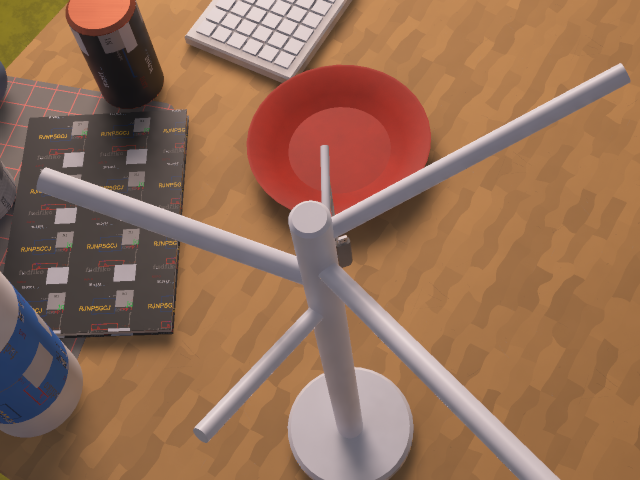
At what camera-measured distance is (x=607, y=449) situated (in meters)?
0.764

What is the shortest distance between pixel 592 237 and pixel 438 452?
244mm

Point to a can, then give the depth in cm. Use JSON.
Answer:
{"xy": [117, 50], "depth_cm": 88.1}

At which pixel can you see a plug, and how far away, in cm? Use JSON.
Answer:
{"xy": [344, 251], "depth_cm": 72.9}

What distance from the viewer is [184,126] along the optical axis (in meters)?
0.934

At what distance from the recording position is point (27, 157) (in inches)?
36.73

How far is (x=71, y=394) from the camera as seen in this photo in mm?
804

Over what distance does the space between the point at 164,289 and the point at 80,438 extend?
147mm

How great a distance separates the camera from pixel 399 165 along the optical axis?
894mm

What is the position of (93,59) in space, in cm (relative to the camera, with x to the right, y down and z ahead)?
(-21.4, -17.1, 89.4)

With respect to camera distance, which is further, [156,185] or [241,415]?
[156,185]

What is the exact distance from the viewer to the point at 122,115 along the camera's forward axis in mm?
947

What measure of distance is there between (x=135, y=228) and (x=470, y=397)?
52.5 centimetres

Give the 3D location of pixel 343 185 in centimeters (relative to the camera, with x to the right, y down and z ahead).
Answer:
(2.2, -5.2, 89.6)

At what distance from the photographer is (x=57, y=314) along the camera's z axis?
85.0 centimetres

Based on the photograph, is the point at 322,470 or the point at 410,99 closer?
the point at 322,470

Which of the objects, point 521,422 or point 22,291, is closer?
point 521,422

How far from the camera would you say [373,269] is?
85.7 centimetres

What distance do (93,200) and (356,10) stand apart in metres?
0.552
